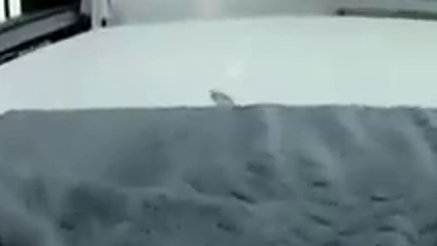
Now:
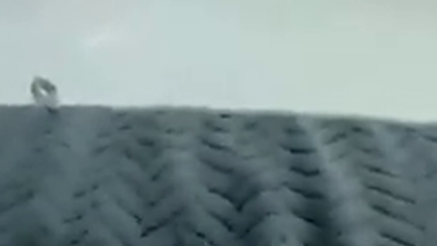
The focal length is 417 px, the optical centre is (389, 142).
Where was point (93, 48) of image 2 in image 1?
[241, 77]
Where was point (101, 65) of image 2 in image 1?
[255, 87]
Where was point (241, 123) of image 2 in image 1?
[380, 112]
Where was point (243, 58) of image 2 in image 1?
[363, 81]
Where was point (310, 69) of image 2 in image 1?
[414, 86]
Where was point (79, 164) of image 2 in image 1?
[278, 132]
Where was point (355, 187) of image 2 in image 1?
out of view
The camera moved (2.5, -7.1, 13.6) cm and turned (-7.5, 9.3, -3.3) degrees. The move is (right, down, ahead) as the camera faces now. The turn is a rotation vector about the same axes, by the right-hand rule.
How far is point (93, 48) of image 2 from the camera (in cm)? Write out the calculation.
In image 1: (241, 77)
Lens distortion: too large to triangulate
Depth by eye ≈ 32.9 cm
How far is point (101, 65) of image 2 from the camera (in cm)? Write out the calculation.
In image 1: (255, 87)
Lens distortion: too large to triangulate
Depth by eye ≈ 30.1 cm
